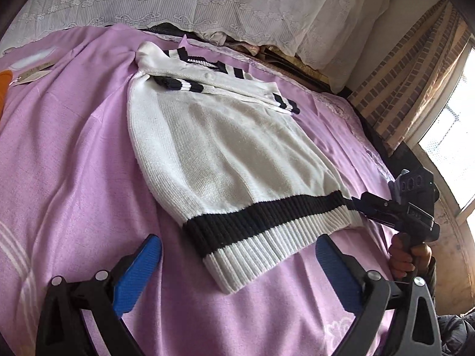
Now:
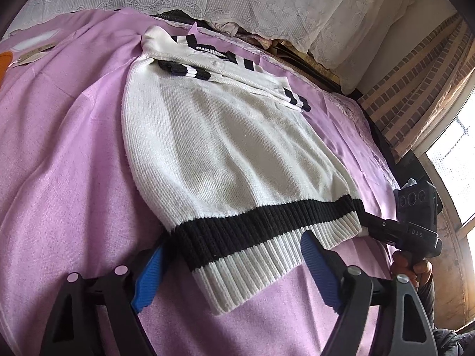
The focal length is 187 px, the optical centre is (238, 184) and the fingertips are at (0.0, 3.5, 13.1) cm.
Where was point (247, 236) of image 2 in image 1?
[247, 228]
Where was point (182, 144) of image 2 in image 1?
[183, 154]
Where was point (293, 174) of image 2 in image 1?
[285, 173]
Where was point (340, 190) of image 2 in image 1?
[330, 186]
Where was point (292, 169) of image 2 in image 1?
[283, 169]
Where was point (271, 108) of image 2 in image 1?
[261, 115]
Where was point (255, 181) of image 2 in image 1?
[251, 181]
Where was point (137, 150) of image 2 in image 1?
[148, 158]
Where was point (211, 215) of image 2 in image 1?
[215, 212]
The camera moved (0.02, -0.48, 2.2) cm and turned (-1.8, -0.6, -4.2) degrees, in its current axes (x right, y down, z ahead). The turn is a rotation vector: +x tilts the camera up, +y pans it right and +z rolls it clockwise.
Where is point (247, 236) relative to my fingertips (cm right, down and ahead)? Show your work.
In image 1: (247, 228)
Lens distortion: small
With the camera's turn undone = (247, 228) rotated by (1.8, 0.6, 4.2) degrees = (246, 222)
Shift in y = 222 - 236 = -14 px
Pixels from centre = 222 - 184 = 38 px
Depth = (focal length · move down - pixels from centre · move ahead) / shift = (187 · (-0.48) - 38 · 2.2) / (-14) = (-89.76 - 83.6) / (-14) = -173.36 / (-14) = 12.4 cm
Right of the camera ≈ 0.6 cm
Down from the camera ≈ 3.6 cm
Offset = (right, down, depth) - fingertips = (0.6, 3.6, 12.4) - (0.0, 3.5, 13.1) = (0.6, 0.1, -0.7) cm
Between the fingers? yes
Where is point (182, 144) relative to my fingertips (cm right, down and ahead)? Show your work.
In image 1: (183, 154)
Lens distortion: small
With the camera's turn undone = (183, 154) rotated by (1.8, 0.6, 4.2) degrees = (187, 144)
Shift in x = 187 - 182 = 5 px, too small to triangulate
Depth by eye ≈ 15.4 cm
Right of the camera ≈ -4.9 cm
Down from the camera ≈ -3.4 cm
Offset = (right, down, depth) - fingertips = (-4.9, -3.4, 15.4) - (0.0, 3.5, 13.1) = (-4.9, -6.9, 2.3) cm
Between the fingers? no
